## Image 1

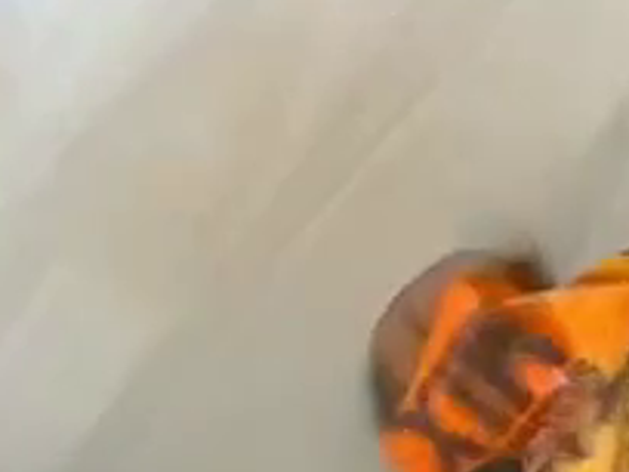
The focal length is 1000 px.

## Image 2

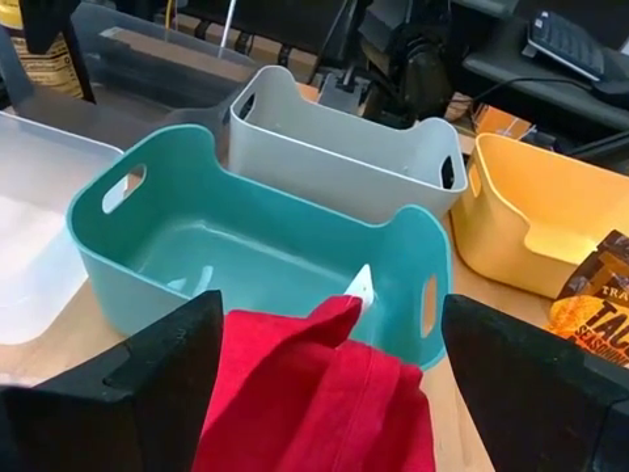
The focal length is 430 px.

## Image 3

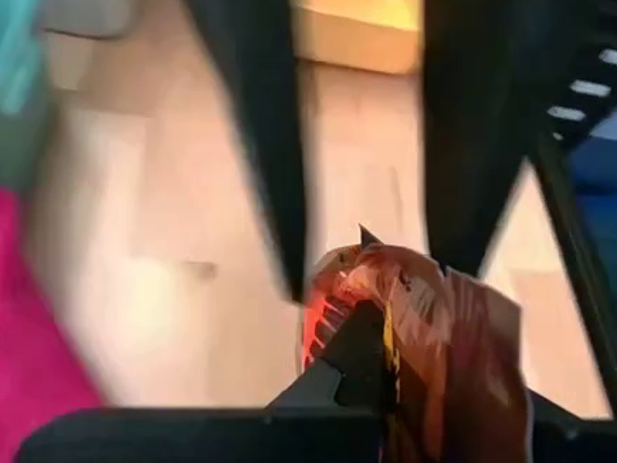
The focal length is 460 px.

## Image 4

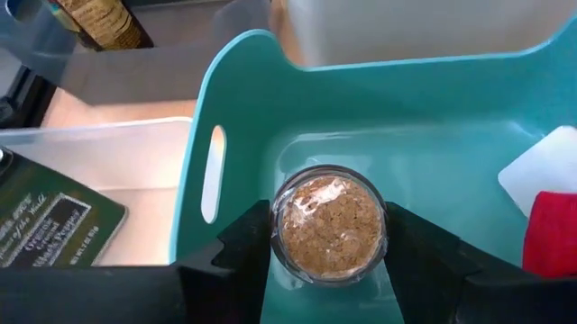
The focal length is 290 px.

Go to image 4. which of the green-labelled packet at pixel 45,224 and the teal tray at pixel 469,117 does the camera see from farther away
the teal tray
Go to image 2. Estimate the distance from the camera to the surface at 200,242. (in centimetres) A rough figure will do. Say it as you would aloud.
thirty-two centimetres
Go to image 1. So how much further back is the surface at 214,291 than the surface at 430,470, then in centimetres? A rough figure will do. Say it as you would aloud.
four centimetres
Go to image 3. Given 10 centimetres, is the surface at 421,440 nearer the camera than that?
yes
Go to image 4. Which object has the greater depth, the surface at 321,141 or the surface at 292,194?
the surface at 321,141
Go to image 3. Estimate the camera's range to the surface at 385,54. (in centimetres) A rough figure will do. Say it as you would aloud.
thirty-four centimetres
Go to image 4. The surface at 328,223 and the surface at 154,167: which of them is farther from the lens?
the surface at 154,167
